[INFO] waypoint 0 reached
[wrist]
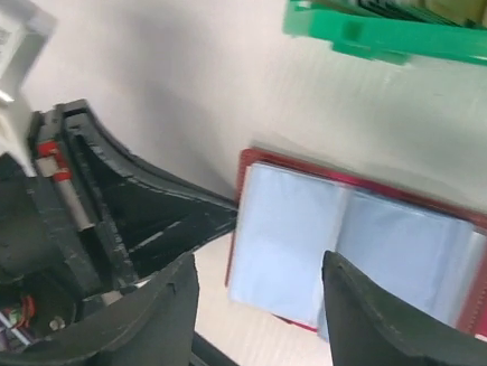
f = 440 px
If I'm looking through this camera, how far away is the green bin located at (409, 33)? 15.0cm
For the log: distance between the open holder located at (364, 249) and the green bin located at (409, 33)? 12.1cm
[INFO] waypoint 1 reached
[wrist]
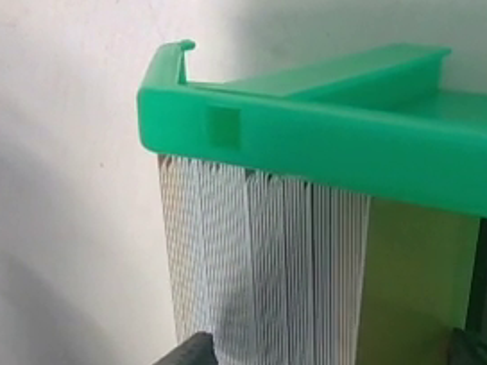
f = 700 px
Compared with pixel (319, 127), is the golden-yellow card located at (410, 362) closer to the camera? No
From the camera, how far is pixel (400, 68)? 14.1cm
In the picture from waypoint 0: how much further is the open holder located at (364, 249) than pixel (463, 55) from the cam 9.2cm
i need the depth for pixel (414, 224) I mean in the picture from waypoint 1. 11.9cm
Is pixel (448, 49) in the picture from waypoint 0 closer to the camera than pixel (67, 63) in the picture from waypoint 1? Yes
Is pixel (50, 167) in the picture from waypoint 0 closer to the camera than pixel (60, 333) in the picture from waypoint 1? Yes
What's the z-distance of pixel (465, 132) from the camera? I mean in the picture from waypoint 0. 21.5cm
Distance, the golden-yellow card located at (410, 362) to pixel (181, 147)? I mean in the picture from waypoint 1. 6.0cm
